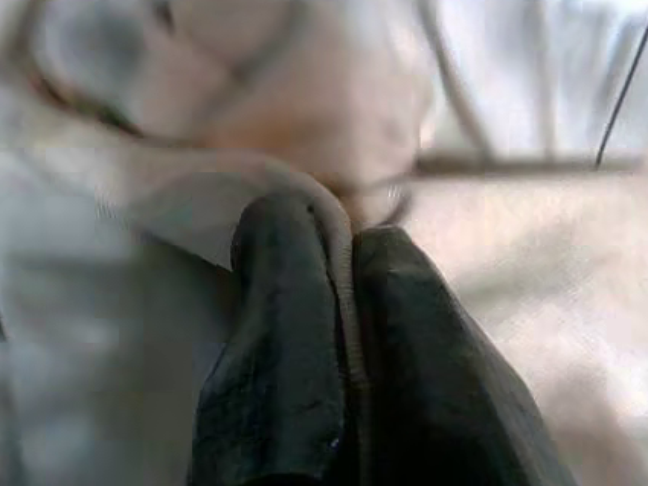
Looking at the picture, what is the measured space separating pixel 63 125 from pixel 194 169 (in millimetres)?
32

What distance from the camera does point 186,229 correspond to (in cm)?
10.8

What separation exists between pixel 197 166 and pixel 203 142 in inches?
0.48

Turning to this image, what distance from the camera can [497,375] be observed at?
0.221 ft

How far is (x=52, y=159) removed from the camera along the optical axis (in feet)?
0.37

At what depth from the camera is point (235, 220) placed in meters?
0.10

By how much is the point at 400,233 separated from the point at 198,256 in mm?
36

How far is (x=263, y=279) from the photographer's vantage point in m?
0.07

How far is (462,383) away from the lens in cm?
6.3

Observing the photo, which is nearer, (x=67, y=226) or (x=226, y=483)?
(x=226, y=483)

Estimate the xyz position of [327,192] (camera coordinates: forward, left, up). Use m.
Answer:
(0.102, 0.000, 0.008)

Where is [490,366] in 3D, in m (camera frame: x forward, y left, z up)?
(0.068, -0.018, -0.013)

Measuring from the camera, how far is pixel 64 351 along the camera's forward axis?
0.363ft

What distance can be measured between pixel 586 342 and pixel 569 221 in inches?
0.80

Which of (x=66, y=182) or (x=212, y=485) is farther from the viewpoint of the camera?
(x=66, y=182)

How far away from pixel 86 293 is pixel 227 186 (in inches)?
1.32

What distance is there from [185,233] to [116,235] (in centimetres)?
1.4

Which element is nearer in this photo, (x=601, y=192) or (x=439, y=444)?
(x=439, y=444)

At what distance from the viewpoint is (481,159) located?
0.12 m

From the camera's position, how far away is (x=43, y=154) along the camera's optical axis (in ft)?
0.37

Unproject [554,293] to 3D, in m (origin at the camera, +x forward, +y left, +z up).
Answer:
(0.104, -0.038, -0.008)
